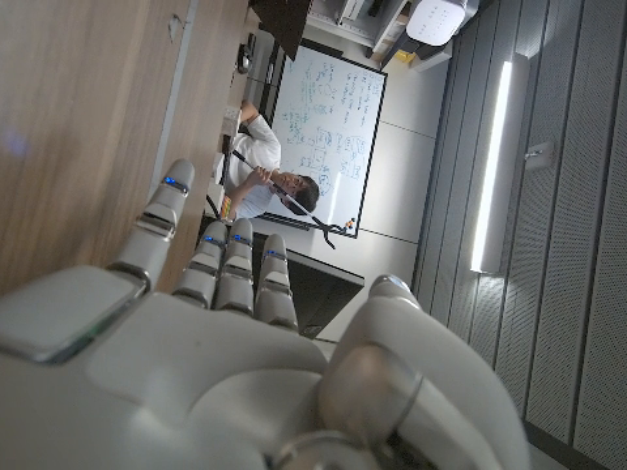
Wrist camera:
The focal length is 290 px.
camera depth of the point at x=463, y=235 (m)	2.083
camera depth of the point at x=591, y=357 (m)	1.262
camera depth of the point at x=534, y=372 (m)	1.450
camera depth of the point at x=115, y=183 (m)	0.170
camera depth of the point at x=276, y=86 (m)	2.043
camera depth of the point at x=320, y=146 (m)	2.101
